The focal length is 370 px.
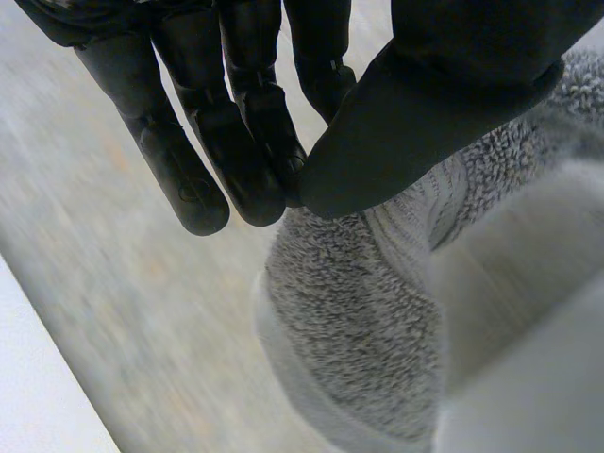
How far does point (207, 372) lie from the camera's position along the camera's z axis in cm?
53.3

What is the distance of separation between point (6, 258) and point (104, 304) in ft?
0.57

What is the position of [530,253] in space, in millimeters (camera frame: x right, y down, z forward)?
(349, 36, 564)

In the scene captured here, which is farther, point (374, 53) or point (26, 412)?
point (374, 53)

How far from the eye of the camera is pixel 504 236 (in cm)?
56.7

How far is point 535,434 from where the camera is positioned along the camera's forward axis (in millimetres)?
372

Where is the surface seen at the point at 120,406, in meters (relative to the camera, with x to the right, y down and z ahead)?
(-0.261, 0.253, 0.525)

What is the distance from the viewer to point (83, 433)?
1.562 ft

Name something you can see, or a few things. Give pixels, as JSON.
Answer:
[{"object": "looped cloth", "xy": [368, 312]}]

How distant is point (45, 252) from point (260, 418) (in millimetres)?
408

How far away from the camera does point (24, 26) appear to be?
0.61 m

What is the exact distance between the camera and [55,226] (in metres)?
0.56

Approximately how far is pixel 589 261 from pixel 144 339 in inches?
26.76

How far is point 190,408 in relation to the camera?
1.724ft

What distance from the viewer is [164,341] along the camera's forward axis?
53.9 cm

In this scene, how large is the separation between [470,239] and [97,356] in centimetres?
58.2
